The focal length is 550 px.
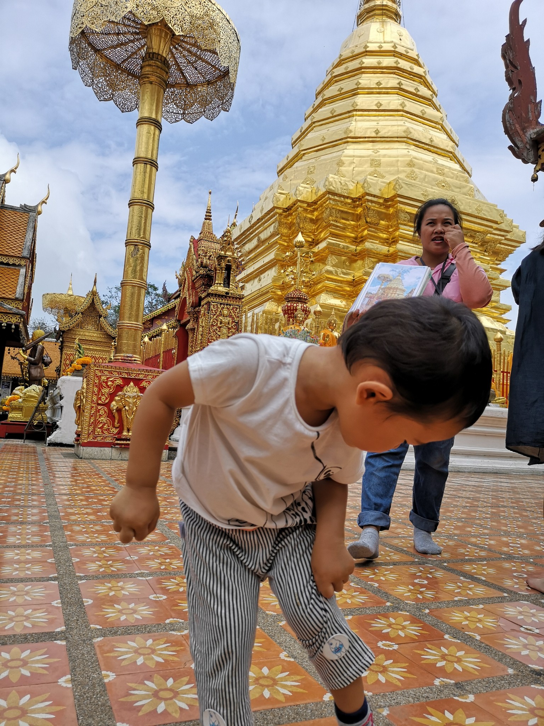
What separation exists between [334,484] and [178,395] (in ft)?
1.17

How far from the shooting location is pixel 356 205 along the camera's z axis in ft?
38.0

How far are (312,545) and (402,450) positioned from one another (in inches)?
59.5

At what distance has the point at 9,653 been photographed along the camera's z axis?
1.37m

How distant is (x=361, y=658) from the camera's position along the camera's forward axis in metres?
0.95

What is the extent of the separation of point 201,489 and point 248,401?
0.20 meters

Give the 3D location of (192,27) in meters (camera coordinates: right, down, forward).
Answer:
(-0.98, -4.11, 6.76)

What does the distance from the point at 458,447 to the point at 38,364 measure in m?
9.73

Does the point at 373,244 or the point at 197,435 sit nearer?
the point at 197,435

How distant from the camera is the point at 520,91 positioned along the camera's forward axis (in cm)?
268

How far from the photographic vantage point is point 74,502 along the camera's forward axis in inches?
136

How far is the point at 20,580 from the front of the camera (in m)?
1.91

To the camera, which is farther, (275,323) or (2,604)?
(275,323)

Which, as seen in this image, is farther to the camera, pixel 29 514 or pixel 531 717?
pixel 29 514

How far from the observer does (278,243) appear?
40.9 feet

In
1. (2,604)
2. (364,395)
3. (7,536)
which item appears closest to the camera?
(364,395)

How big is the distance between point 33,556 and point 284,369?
5.79 ft

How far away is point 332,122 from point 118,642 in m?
14.8

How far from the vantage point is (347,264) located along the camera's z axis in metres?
11.6

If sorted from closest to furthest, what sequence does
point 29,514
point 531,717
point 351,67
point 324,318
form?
point 531,717, point 29,514, point 324,318, point 351,67

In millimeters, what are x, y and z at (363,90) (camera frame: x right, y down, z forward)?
(2397, -7108, 14383)

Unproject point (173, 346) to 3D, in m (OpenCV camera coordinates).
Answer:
(-1.69, -0.28, 9.48)

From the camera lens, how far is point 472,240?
495 inches
